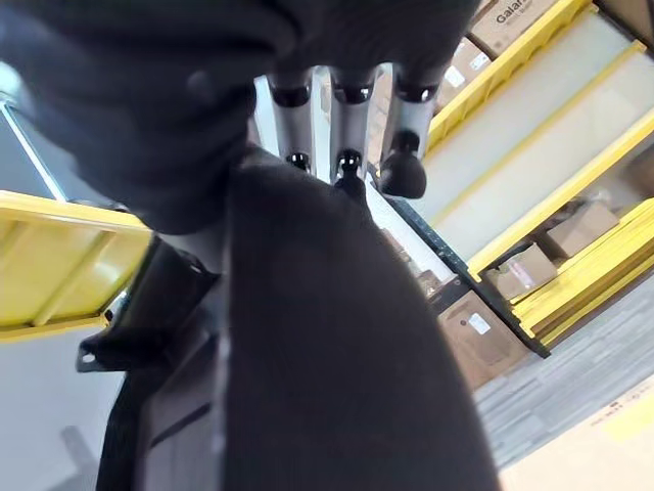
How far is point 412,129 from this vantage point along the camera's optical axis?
12.6cm

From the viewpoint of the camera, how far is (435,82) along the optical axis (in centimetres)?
10.8

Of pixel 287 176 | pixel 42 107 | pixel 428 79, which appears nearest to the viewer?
pixel 42 107

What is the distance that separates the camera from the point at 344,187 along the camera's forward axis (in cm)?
13.5

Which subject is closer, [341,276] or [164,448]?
[341,276]

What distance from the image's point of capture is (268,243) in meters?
0.062

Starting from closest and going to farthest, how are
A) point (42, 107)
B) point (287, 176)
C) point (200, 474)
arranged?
point (42, 107)
point (287, 176)
point (200, 474)

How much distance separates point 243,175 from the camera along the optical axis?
0.071 meters

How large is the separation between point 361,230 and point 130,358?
0.167 metres

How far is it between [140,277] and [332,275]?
0.159 meters

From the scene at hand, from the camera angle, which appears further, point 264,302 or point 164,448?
point 164,448

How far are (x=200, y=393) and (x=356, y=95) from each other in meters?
0.141

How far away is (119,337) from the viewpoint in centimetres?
18.6

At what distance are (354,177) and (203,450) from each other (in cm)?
13.2

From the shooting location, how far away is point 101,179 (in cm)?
6.9

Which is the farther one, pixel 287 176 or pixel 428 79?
pixel 428 79

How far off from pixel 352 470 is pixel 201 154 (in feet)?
0.195

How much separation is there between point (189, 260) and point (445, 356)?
0.070 m

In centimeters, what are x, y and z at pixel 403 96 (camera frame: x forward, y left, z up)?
(11.6, -3.3, 5.9)

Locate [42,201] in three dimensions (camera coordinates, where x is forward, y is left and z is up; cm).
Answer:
(54.8, 45.4, 10.3)

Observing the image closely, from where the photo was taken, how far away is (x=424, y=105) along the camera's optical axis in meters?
0.119

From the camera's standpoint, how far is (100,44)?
1.79 inches

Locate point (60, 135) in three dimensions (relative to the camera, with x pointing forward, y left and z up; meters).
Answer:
(0.063, 0.049, 0.025)
